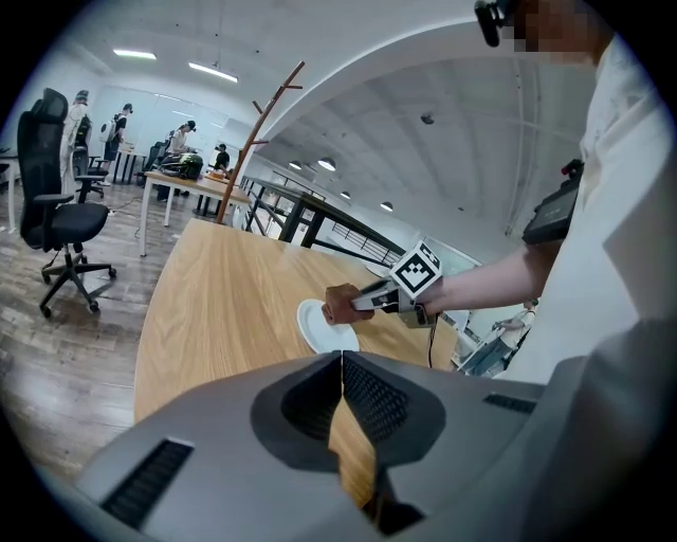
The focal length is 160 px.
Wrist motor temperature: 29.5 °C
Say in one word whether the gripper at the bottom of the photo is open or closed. Closed
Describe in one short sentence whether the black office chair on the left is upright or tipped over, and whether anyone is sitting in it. The chair is upright and empty.
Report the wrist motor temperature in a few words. 29.5 °C
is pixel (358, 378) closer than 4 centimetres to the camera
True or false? False.
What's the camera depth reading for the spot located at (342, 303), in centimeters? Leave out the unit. 34
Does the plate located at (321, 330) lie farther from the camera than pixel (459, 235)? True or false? False.
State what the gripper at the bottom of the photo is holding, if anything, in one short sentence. The gripper isn't holding anything.
